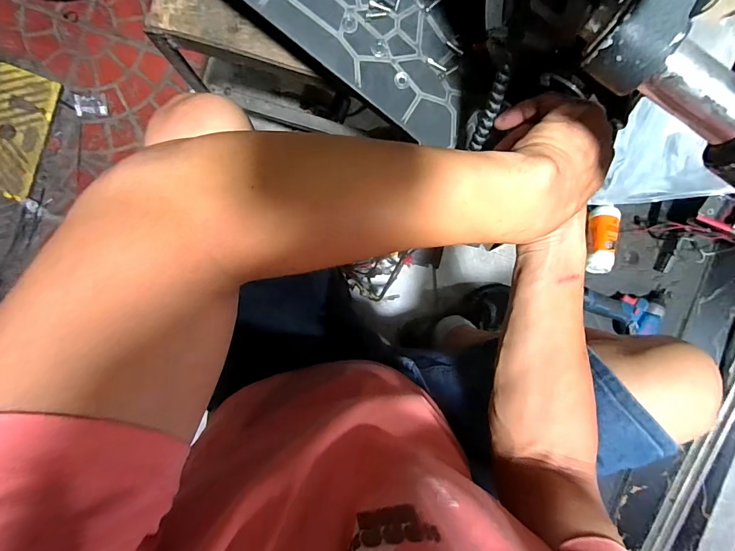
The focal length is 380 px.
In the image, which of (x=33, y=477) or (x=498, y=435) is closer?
(x=33, y=477)

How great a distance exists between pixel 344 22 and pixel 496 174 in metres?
0.230

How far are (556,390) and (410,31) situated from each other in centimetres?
37.9

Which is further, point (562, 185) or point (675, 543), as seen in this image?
point (675, 543)

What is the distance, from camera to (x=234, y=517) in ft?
0.634

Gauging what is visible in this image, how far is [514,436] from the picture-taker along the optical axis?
1.266ft

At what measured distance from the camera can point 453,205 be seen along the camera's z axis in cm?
23.4

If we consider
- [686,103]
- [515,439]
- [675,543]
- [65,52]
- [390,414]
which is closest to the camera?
[686,103]

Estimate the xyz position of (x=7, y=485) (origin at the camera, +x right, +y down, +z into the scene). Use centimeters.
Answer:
(-12.2, 7.1, 12.8)

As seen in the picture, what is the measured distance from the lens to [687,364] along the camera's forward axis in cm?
40.6

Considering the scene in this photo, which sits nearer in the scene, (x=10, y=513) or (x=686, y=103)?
(x=10, y=513)

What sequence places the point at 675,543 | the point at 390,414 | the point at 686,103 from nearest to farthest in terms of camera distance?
the point at 686,103
the point at 390,414
the point at 675,543

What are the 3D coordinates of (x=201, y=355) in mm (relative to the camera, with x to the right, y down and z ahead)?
(-82, 40, 186)

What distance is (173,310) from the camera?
0.559 feet

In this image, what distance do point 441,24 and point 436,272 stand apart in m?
0.561

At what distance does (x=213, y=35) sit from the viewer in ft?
1.362

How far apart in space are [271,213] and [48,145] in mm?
839

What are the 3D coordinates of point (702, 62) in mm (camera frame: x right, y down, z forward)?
(160, -102, 180)

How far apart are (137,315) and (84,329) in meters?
0.019

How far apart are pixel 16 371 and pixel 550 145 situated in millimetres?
323

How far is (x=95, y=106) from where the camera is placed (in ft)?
2.474

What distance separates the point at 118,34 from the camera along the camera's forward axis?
2.438 ft

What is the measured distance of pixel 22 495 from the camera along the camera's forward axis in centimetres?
12.9
